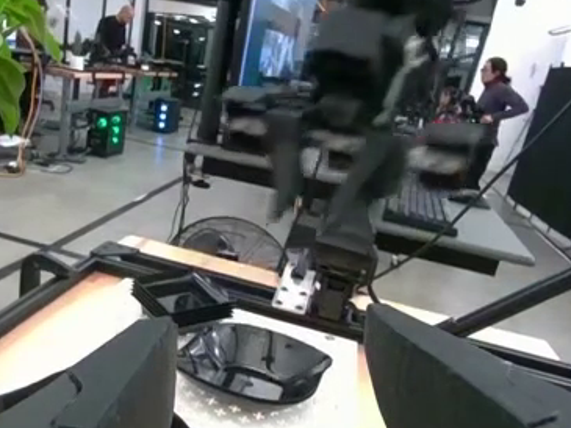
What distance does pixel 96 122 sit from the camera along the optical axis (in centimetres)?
539.2

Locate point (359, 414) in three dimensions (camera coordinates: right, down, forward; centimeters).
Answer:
(8.1, 22.5, 57.2)

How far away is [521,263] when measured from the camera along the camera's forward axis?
1130mm

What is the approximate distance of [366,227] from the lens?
0.702 metres

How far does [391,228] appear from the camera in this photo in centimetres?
113.5

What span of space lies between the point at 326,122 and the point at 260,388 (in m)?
0.190

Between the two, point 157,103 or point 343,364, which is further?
point 157,103

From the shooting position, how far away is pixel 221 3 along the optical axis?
1114mm

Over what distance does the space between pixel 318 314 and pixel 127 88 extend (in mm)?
5819

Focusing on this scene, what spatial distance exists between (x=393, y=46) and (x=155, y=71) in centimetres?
598.1

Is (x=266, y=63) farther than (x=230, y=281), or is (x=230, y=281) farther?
(x=266, y=63)

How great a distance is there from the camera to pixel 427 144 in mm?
345

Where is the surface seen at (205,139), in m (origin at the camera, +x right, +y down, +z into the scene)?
(-0.199, -0.182, 1.240)

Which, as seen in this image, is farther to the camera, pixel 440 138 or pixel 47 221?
pixel 47 221

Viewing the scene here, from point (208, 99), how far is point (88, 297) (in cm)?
66.4

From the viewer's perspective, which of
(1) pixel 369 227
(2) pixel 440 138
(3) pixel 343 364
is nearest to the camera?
(2) pixel 440 138

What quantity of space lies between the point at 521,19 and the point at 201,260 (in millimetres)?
5663

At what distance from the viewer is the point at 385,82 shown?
1.168 ft

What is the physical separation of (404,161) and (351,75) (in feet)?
0.222

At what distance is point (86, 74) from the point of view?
5.098 m

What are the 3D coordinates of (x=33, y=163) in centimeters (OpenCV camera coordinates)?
(-242.4, -49.5, 462.2)

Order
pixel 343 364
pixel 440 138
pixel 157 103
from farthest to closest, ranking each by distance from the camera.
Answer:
pixel 157 103, pixel 343 364, pixel 440 138

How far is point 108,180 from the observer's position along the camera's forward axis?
454.9 centimetres
